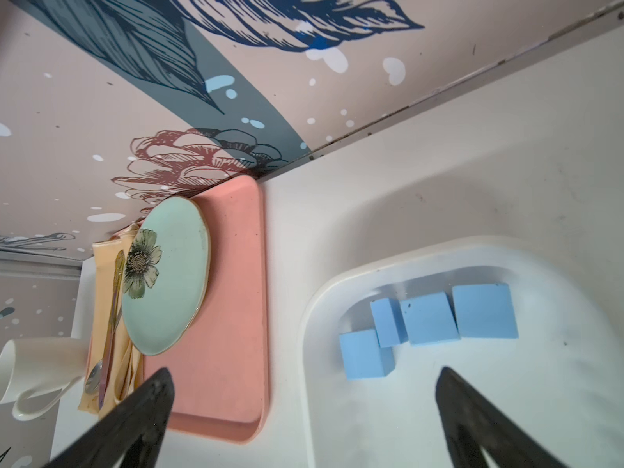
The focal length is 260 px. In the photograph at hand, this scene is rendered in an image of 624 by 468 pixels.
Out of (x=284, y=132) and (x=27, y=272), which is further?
(x=27, y=272)

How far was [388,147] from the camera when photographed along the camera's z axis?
25.0 cm

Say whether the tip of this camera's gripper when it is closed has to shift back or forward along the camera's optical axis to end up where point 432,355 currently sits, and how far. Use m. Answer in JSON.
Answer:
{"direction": "forward", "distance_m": 0.100}

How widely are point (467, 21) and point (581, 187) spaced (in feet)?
0.465

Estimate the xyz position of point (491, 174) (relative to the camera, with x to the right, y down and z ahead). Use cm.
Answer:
(13.5, -4.2, 20.3)

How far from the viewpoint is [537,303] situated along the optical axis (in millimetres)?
172

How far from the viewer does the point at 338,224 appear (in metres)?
0.259

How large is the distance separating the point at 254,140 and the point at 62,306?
617 millimetres

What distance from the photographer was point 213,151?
31.4 cm

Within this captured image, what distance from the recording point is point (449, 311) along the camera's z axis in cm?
17.0

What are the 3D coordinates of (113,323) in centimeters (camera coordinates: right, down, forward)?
(-32.0, 13.4, 41.4)

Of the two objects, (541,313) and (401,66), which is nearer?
(541,313)

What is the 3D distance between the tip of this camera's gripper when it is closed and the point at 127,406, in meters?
0.055

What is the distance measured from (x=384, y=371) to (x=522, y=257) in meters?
0.107

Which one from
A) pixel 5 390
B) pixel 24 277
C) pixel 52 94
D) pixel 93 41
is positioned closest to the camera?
pixel 93 41

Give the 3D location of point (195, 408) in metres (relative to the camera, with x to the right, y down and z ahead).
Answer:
(-0.136, 0.189, 0.304)

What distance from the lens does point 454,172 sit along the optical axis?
0.709ft

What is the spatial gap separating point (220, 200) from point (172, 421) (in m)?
0.258

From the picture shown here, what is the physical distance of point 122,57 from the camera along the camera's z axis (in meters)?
0.208

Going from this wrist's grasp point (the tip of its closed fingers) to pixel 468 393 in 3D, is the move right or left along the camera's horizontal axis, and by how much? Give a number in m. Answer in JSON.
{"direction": "right", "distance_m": 0.049}

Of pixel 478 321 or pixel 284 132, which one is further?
pixel 284 132

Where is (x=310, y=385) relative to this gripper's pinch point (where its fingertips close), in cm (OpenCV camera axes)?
(0.1, 4.8, 8.6)

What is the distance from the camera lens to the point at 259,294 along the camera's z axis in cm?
28.8

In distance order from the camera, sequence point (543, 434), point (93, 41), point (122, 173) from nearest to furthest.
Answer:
point (543, 434) → point (93, 41) → point (122, 173)

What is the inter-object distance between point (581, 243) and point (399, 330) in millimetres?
123

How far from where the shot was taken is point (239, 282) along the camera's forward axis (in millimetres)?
306

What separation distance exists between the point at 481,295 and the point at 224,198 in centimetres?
29.9
